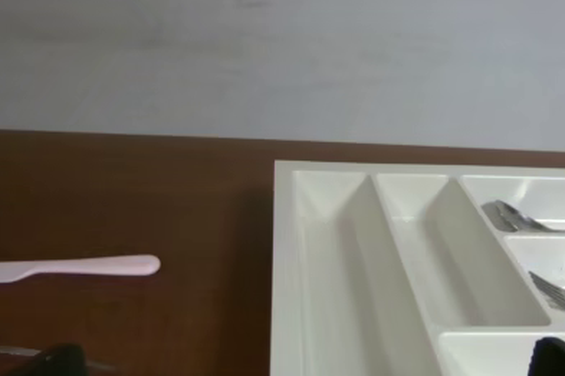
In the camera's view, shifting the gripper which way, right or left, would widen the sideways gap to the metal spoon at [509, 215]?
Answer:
left
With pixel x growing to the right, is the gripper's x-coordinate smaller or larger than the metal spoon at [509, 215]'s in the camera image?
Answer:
smaller
